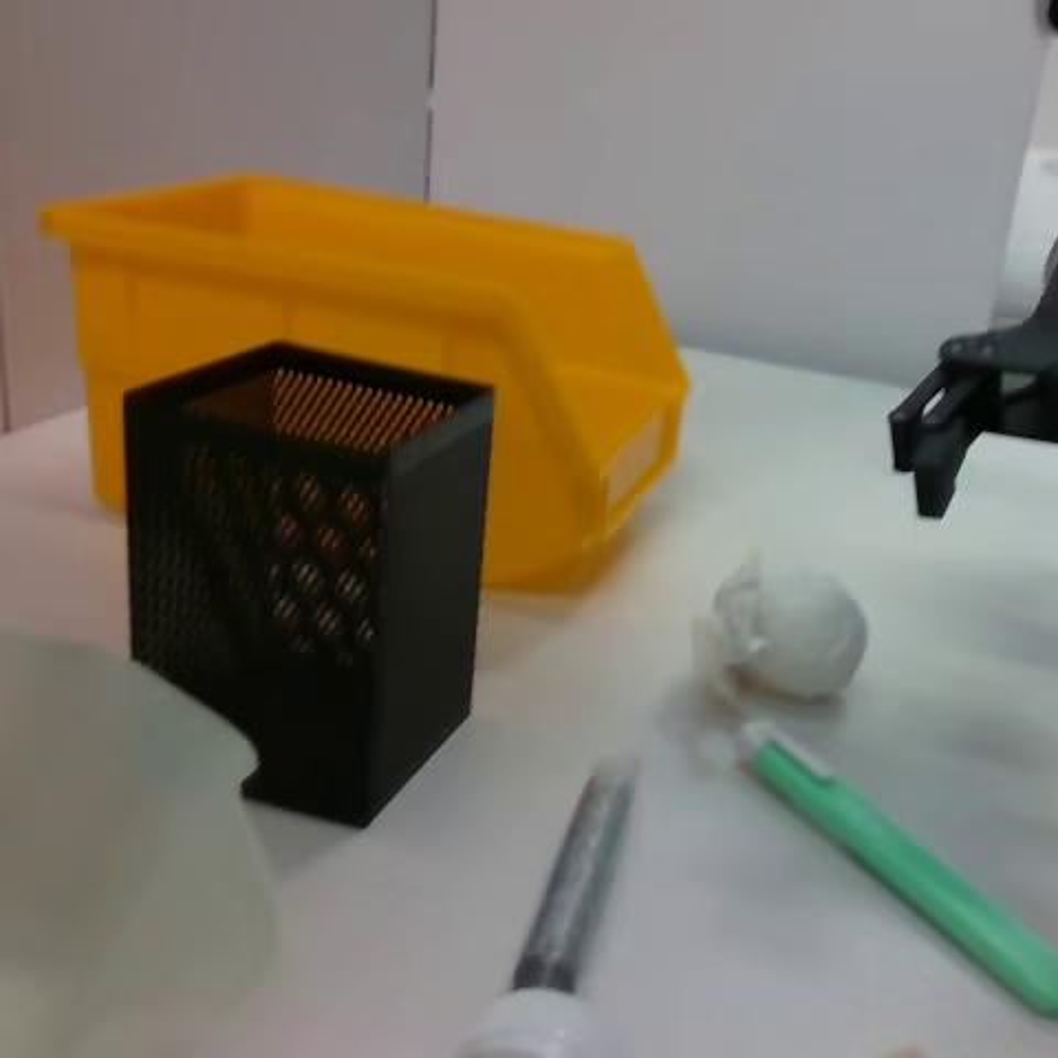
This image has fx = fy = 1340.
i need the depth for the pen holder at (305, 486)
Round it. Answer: ~33 centimeters.
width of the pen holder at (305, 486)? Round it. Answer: ~10 centimeters.
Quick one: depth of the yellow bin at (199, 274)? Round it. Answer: ~49 centimeters.
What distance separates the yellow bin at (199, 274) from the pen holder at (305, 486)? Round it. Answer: ~19 centimeters.
